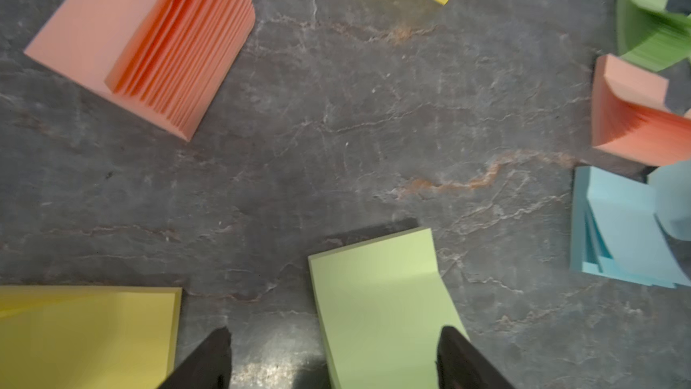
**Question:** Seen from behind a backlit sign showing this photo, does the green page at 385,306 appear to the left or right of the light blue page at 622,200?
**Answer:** right

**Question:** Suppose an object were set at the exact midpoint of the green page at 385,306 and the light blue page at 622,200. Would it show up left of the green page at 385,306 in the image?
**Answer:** no

